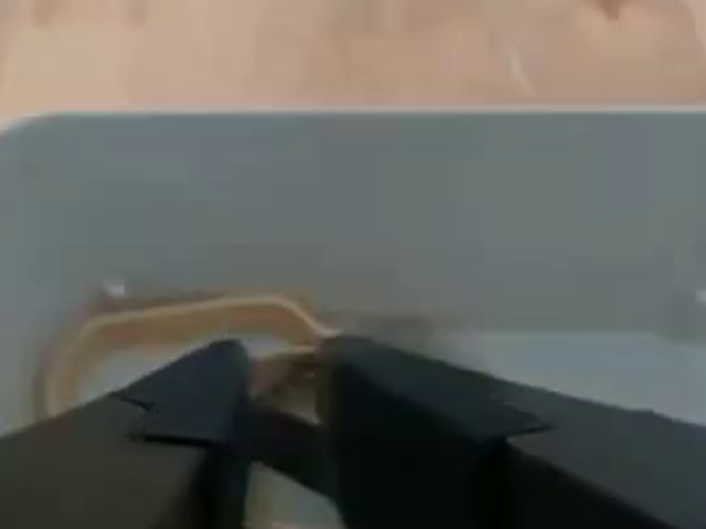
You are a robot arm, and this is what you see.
Looking at the spot at pixel (19, 329) and the spot at pixel (207, 19), the camera sits closer to the spot at pixel (19, 329).
The z-distance from the camera to the spot at pixel (641, 247) is 21.1cm.
Of the spot at pixel (516, 527) and the spot at pixel (223, 197), the one with the larger depth is the spot at pixel (223, 197).
The estimated depth of the spot at pixel (625, 186) from the camera is 19.2cm.
The camera sees the spot at pixel (583, 231) at a depth of 20.5cm.
